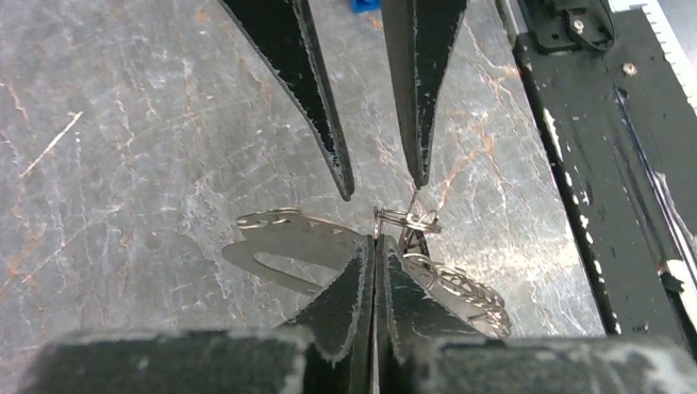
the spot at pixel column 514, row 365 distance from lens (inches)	1.2
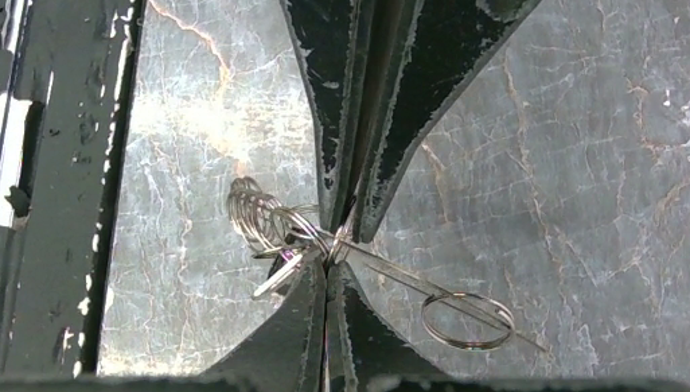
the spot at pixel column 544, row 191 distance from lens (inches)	12.0
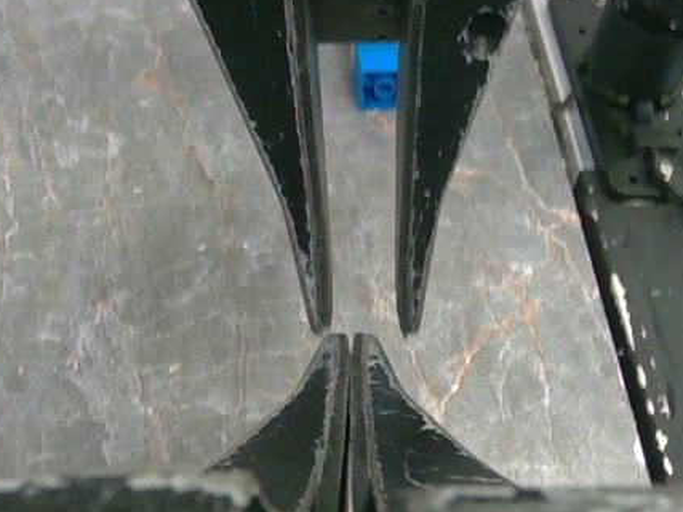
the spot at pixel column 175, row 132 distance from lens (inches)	17.0
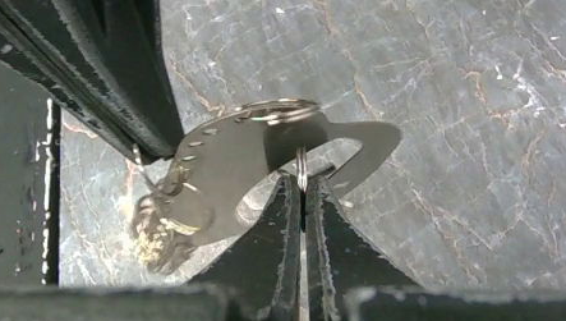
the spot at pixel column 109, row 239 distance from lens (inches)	13.6
